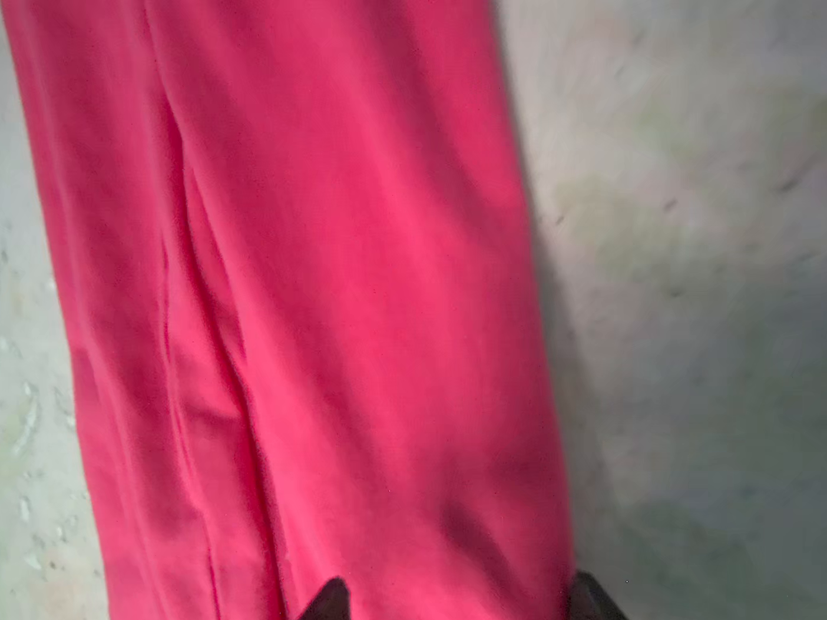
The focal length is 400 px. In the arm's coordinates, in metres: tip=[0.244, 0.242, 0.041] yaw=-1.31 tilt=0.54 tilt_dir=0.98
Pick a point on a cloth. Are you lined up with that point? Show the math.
Cloth: at (281, 180)
Where the gripper would land: (471, 557)
Offset right in the picture ≈ -0.055 m
Offset up in the picture ≈ 0.100 m
Picture right, in the arm's axes = (cos(yaw), sin(yaw)) = (cos(-1.31), sin(-1.31)) = (0.258, -0.966)
Picture up, in the arm's axes = (-sin(yaw), cos(yaw)) = (0.966, 0.258)
Move = offset right * picture right + offset up * picture up = -0.055 * (0.258, -0.966) + 0.100 * (0.966, 0.258) = (0.082, 0.079) m
New position = tip + move = (0.244, 0.242) + (0.082, 0.079) = (0.326, 0.321) m
Length of the move = sqrt(0.082^2 + 0.079^2) = 0.114 m
Lined up (within 0.02 m)? 0.114 >= 0.02, so no
